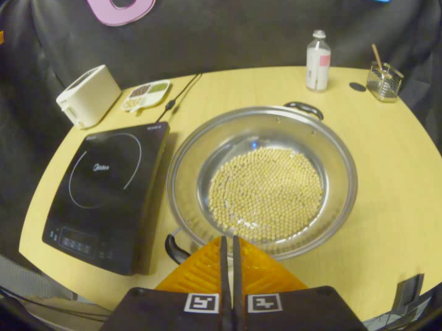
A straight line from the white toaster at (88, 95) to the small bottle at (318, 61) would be 67.8 cm long.
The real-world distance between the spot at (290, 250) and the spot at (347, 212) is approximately 9.0 cm.
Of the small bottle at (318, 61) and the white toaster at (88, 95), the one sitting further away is the white toaster.
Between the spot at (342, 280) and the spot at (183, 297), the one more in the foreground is the spot at (183, 297).
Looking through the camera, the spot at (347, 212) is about 20.6 cm away.
